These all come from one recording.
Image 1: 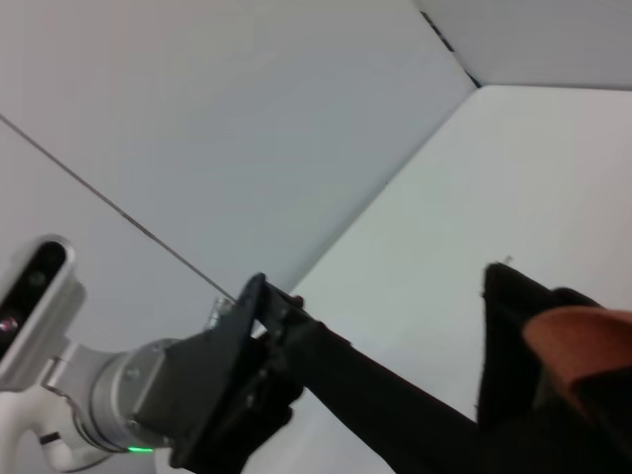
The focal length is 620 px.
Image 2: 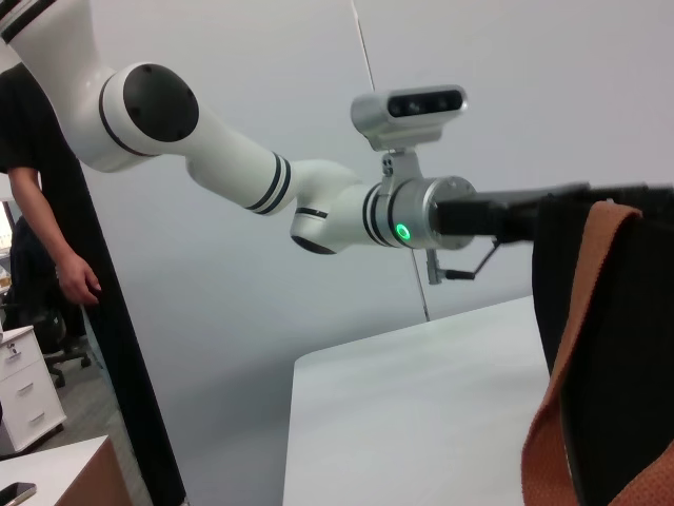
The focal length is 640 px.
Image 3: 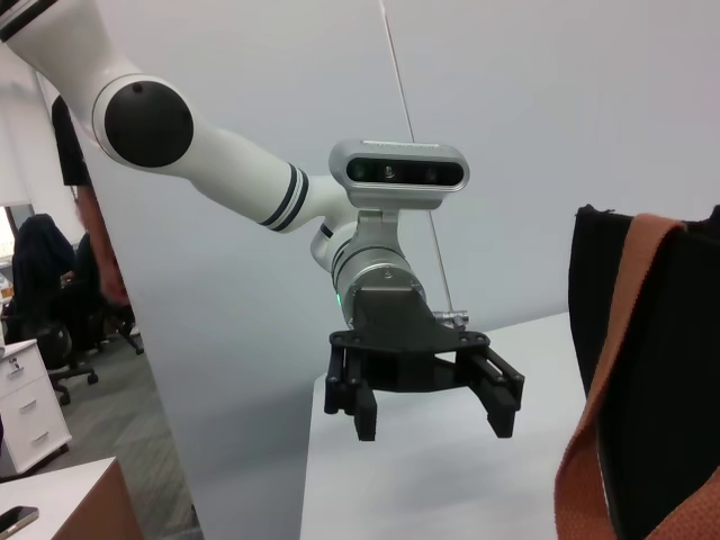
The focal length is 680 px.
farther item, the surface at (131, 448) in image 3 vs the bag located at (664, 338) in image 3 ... surface at (131, 448) in image 3
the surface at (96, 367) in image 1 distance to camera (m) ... 0.344
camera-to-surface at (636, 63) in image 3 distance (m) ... 0.841
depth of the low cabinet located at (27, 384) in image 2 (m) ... 3.137
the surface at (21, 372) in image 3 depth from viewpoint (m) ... 3.143
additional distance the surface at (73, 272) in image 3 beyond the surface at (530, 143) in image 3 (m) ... 3.360
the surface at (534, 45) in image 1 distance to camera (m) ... 0.634
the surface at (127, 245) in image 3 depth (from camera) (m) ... 0.838
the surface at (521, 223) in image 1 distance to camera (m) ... 0.543
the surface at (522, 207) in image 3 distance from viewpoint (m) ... 0.865
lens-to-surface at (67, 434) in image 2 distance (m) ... 3.050
